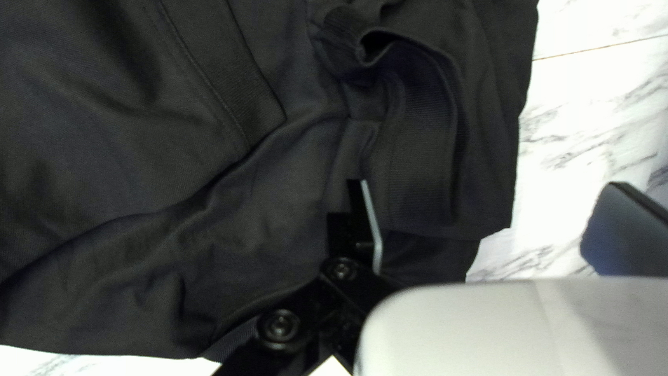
> the camera and the surface at [431, 135] more than 30 centimeters apart?
[a] No
[b] Yes
a
> Relative to the surface at [208, 287], how far back does the surface at [604, 65] sit?
[a] 4.6 centimeters
[b] 7.5 centimeters
b
> Work out whether the surface at [209, 347] or the surface at [598, 328] is the more distant one.
[a] the surface at [209, 347]
[b] the surface at [598, 328]
a
